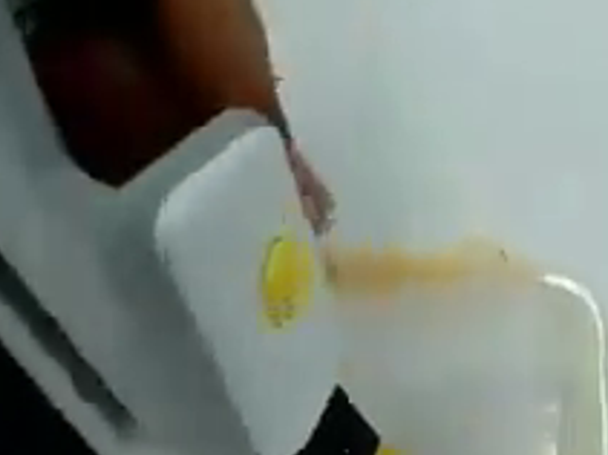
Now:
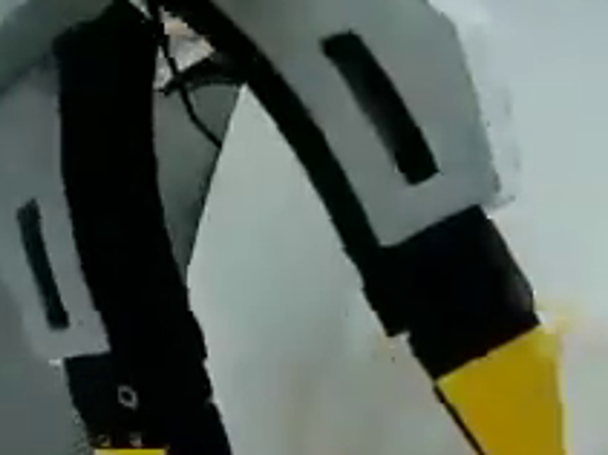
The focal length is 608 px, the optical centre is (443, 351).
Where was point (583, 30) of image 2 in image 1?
out of view
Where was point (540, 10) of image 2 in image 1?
out of view
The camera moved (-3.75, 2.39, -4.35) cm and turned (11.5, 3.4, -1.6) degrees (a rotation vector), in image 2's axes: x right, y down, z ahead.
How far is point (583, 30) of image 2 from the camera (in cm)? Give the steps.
In image 1: out of view, so can't triangulate
Depth by eye ≈ 42.3 cm
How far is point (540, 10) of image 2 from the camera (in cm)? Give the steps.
In image 1: out of view, so can't triangulate
Depth by eye ≈ 45.0 cm
